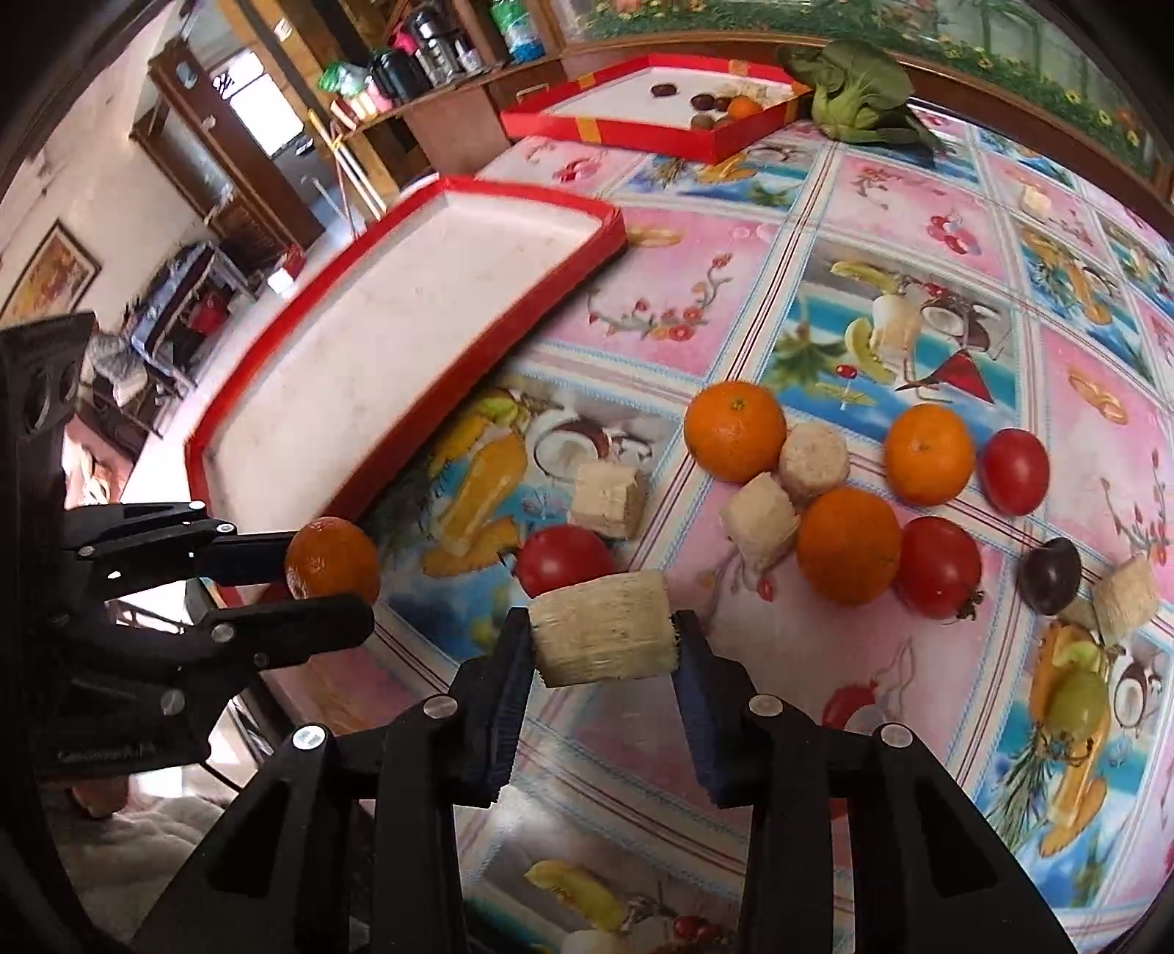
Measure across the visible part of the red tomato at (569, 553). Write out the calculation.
True size ≈ 3.2 cm
Edge pixels: (512, 571), (605, 543)
Size in the image = √((605 - 512)² + (571 - 543)²) = 97 px
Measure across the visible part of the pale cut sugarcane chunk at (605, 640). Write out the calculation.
True size ≈ 2.6 cm
Edge pixels: (597, 578), (611, 681)
Size in the image = √((611 - 597)² + (681 - 578)²) = 104 px
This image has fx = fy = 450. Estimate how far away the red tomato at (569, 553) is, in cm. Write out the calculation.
Distance = focal length × true size / size in the image = 450 × 3.2 / 97 = 14.8 cm
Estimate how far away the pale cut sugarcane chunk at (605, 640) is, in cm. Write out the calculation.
Distance = focal length × true size / size in the image = 450 × 2.6 / 104 = 11.2 cm
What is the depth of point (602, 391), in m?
0.196
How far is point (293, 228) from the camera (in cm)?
238.5
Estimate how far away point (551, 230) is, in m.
0.253
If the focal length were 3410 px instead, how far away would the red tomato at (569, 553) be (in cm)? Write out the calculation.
Distance = focal length × true size / size in the image = 3410 × 3.2 / 97 = 112.5 cm
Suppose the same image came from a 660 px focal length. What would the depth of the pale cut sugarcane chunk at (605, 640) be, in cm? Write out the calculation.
Distance = focal length × true size / size in the image = 660 × 2.6 / 104 = 16.5 cm
